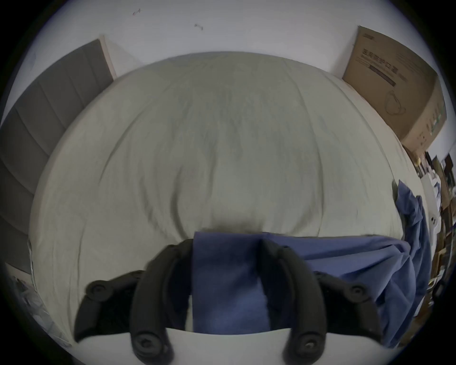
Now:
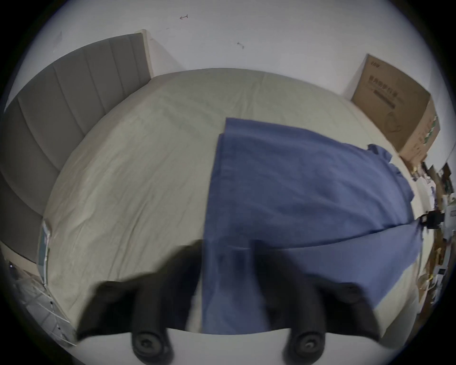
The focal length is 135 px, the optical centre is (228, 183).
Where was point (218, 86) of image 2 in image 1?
[148, 81]
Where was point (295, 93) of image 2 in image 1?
[245, 69]
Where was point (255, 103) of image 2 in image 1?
[166, 93]
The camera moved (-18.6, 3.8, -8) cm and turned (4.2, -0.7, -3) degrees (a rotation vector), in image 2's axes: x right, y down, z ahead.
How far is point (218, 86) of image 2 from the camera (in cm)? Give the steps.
Match in image 1: (148, 81)
Lens distortion: too large to triangulate
Depth ≈ 38.7 cm
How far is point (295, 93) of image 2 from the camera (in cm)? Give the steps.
Match in image 1: (245, 69)
Lens distortion: too large to triangulate
Depth ≈ 39.9 cm
